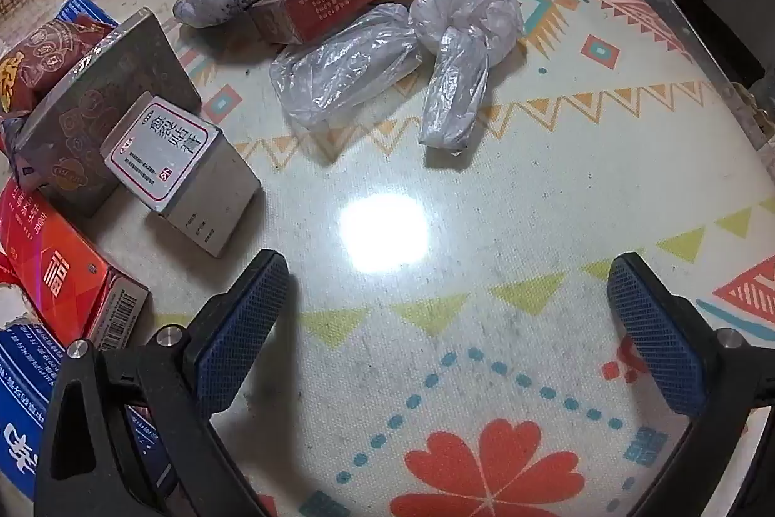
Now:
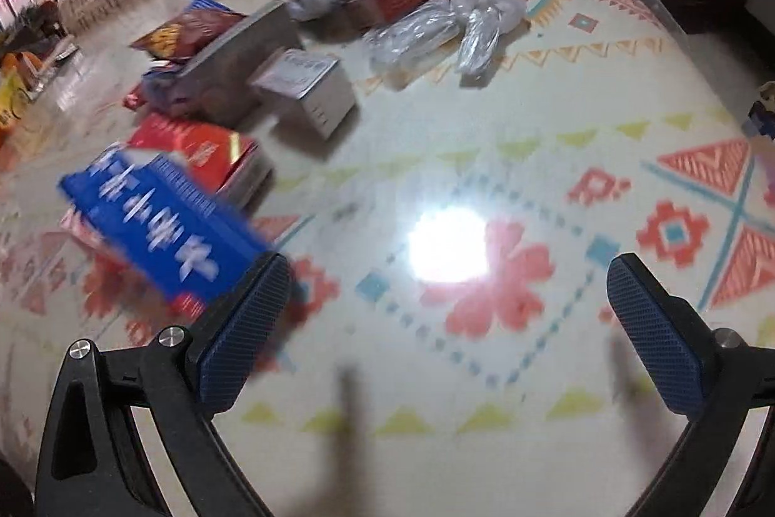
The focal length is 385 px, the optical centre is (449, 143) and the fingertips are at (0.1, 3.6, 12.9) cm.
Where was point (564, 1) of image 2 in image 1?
[567, 12]
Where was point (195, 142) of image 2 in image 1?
[49, 246]
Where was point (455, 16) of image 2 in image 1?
[416, 36]
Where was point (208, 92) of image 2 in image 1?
[59, 160]
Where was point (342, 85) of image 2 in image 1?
[230, 170]
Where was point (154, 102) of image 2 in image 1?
[11, 159]
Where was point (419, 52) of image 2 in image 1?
[358, 98]
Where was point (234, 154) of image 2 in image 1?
[90, 284]
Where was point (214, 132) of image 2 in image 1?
[66, 235]
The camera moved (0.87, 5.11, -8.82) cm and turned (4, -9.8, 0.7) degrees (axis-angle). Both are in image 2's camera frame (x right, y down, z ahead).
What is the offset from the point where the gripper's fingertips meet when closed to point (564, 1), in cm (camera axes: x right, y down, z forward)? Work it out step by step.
Match in image 1: (567, 12)
Lens distortion: small
Without the rotation = (567, 12) rotated by (-4, 9.8, -0.7) degrees = (639, 31)
Parallax in x = 639 - 564 = 75 px
Pixels from centre = 639 - 449 = 190 px
Depth = (focal length · move right - pixels from centre · move ahead) / parallax = (385 · 0.87 - 190 · (-8.82)) / 75 = (334.95 - (-1675.8)) / 75 = 2010.75 / 75 = 26.8 cm
Right of the camera ≈ 8.7 cm
Down from the camera ≈ -10.8 cm
Offset = (right, down, depth) - fingertips = (8.7, -10.8, 26.8) - (0.1, 3.6, 12.9) = (8.6, -14.4, 13.9) cm
Between the fingers? no
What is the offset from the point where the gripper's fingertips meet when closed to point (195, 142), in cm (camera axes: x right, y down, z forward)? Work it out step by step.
Match in image 1: (49, 246)
Lens distortion: too large to triangulate
Estimated depth ≈ 19.5 cm
Right of the camera ≈ -15.2 cm
Down from the camera ≈ -0.1 cm
Offset = (right, down, depth) - fingertips = (-15.2, -0.1, 19.5) - (0.1, 3.6, 12.9) = (-15.3, -3.7, 6.6) cm
Between the fingers? no
